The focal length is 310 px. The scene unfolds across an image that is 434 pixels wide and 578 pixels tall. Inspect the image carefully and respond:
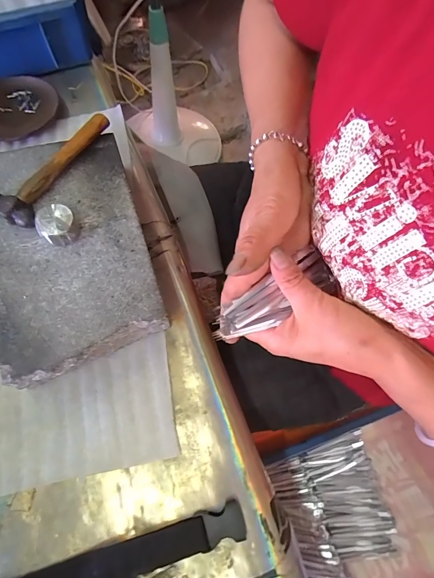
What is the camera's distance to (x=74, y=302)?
27.1cm

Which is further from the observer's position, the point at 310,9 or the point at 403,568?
the point at 403,568

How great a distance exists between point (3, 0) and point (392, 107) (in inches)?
18.96

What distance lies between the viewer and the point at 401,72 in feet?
0.604

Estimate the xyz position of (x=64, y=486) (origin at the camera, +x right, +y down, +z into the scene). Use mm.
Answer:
(-137, 178, 264)

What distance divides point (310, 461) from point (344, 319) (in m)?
0.376

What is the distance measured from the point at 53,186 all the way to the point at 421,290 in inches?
13.18

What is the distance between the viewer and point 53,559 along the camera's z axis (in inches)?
9.58

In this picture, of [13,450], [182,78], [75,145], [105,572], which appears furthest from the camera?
[182,78]

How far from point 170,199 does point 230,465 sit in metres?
0.371

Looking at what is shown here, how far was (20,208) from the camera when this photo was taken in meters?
0.283

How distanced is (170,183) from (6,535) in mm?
469

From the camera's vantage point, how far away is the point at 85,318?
0.872 feet

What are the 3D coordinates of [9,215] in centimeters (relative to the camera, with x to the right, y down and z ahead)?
(-19.4, -6.8, 28.1)

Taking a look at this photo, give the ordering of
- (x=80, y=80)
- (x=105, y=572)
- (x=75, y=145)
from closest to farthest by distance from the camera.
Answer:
1. (x=105, y=572)
2. (x=75, y=145)
3. (x=80, y=80)

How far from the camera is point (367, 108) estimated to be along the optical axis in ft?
0.660

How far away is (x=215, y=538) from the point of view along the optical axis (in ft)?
0.815

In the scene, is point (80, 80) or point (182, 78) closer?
point (80, 80)

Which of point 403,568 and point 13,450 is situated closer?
point 13,450

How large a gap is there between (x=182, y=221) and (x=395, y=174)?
0.311 m

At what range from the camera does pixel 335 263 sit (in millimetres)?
248

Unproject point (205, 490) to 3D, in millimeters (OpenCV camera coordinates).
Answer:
(-11, 180, 269)

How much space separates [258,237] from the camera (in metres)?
0.218
